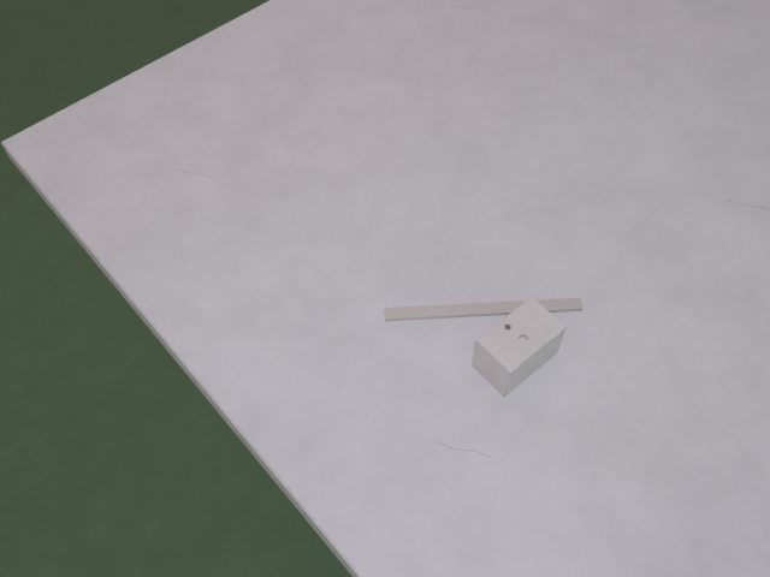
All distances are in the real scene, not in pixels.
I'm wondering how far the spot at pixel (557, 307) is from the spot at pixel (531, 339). 80mm
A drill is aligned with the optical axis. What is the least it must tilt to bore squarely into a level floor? 33°
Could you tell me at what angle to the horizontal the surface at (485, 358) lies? 89°
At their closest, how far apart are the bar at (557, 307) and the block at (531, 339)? 10mm
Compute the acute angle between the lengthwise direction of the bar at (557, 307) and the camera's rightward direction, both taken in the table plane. 4°
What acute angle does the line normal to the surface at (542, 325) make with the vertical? 0°
